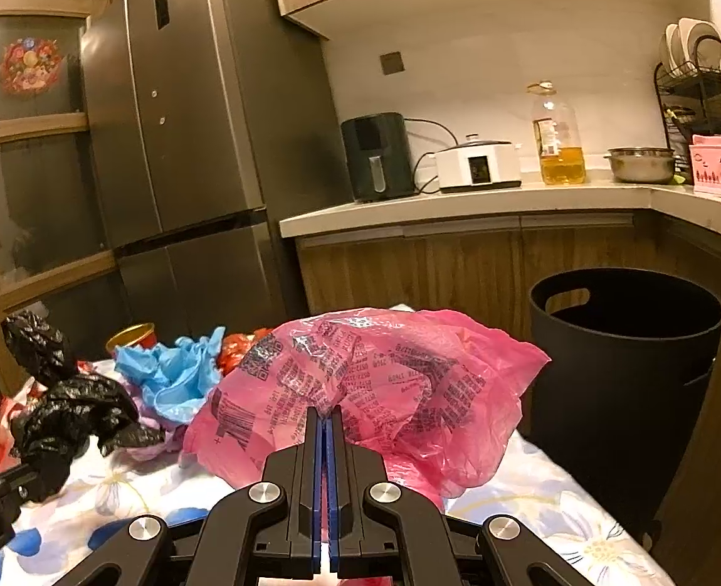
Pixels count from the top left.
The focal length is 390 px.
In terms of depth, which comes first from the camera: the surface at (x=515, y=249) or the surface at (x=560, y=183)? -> That would be the surface at (x=515, y=249).
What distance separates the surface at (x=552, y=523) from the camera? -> Around 18.4 cm.
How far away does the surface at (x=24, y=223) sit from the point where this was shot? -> Approximately 96.7 cm.
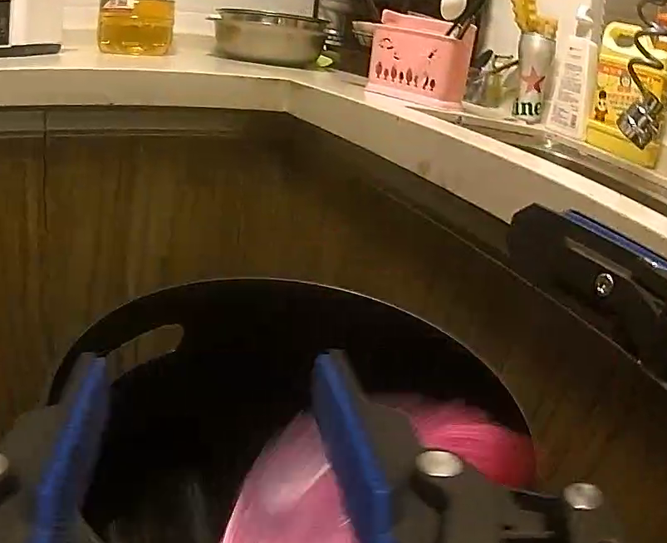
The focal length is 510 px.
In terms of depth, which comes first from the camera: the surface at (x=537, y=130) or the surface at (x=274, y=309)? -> That would be the surface at (x=274, y=309).
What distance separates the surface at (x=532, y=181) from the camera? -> Around 37.2 cm.
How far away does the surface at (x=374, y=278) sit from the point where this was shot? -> Approximately 60.9 cm.
